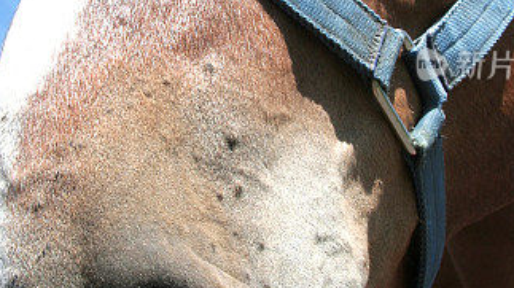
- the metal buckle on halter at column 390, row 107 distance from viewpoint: 23.5 inches
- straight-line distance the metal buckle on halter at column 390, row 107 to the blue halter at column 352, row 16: 2.1 inches
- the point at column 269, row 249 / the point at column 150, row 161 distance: 2.8 inches
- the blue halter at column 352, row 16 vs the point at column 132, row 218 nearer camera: the point at column 132, row 218
